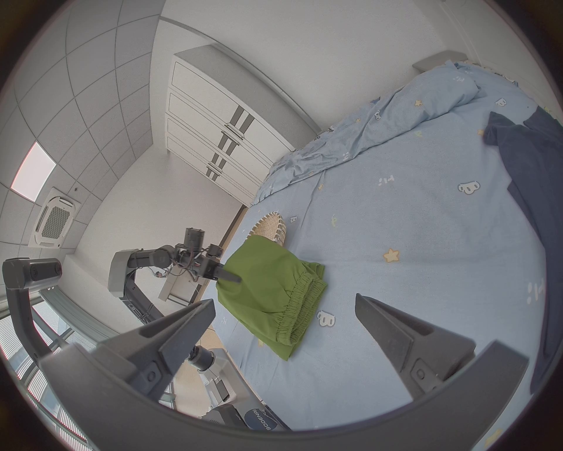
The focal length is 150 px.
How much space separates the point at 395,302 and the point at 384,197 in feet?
0.89

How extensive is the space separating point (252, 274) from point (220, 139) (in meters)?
1.72

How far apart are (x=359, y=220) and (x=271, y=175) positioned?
39.68 inches

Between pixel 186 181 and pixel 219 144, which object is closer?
pixel 219 144

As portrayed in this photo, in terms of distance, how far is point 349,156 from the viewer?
586mm

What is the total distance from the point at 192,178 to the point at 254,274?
378.8cm

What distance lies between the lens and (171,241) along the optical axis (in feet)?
9.37

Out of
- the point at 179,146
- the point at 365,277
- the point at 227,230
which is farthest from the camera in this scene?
the point at 227,230

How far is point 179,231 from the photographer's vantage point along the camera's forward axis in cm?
298.5

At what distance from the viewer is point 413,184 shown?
0.994ft

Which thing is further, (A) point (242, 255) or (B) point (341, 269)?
(A) point (242, 255)

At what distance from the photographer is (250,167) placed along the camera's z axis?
177.3 cm

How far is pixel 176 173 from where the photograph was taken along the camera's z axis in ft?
10.12

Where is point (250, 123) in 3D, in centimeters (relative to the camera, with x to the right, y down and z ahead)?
(-27.4, -94.7, 123.3)

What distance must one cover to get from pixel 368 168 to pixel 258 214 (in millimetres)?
820

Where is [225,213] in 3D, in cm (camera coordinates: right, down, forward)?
(-135.9, -31.9, 361.5)

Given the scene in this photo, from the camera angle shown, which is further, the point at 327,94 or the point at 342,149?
the point at 327,94

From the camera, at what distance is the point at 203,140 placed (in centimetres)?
161.1

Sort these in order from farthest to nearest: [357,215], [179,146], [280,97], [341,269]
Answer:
[179,146] → [280,97] → [357,215] → [341,269]

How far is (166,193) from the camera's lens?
9.607ft

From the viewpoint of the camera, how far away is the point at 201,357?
39.6 cm

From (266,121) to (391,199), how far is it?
4.107ft

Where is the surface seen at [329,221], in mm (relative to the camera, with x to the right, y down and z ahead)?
(161, -16, 487)
